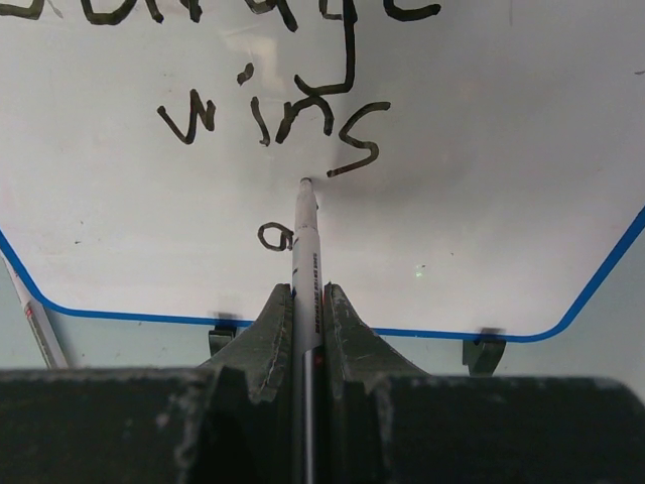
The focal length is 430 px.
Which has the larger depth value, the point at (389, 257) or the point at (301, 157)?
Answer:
the point at (389, 257)
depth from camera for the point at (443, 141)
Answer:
16.2cm
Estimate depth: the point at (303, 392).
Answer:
9.7cm
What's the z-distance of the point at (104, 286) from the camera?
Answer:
23.3cm
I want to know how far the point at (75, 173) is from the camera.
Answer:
18.0cm
